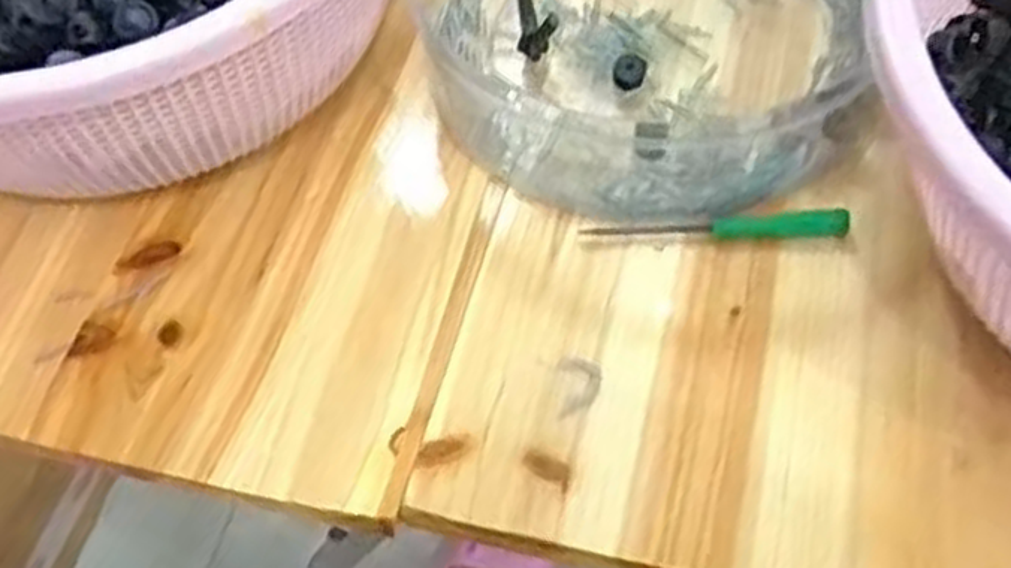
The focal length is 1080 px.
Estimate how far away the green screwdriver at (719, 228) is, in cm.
40.2
